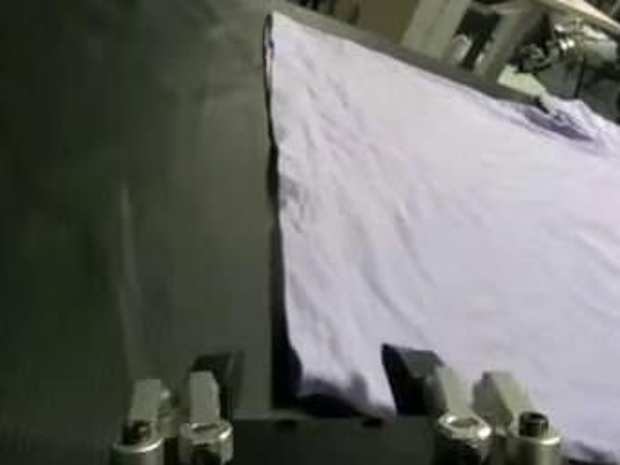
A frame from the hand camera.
- What distance is the surface at <70, 103> from the camera at? Roughly is fine. Say it as you would aloud.
- Three hundred twenty-two millimetres
- does the surface at <55, 216> exceed 100 millimetres in distance from the camera
- Yes
- Between the surface at <44, 454> and the surface at <569, 73>, how much farther out is the latter? Roughly is fine. Say it as you would aloud.
- Three thousand seven hundred eighty-six millimetres
- Estimate depth: the surface at <537, 152>. Roughly is fine. Say it as you would aloud.
- Five hundred forty millimetres
- is the surface at <19, 383> nearer to camera compared to the surface at <482, 256>
- Yes
